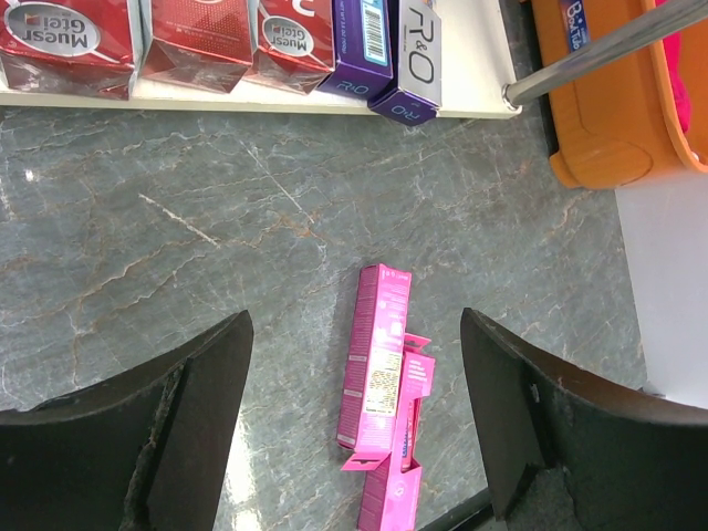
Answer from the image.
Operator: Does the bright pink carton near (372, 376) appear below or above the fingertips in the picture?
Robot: The bright pink carton near (372, 376) appears below the fingertips in the picture.
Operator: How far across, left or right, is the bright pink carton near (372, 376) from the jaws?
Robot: 1.2 centimeters to the right or so.
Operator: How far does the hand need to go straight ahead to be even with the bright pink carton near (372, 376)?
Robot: About 8.2 centimeters along the axis.
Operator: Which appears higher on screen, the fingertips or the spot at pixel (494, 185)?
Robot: In the picture, the spot at pixel (494, 185) appears higher than the fingertips.
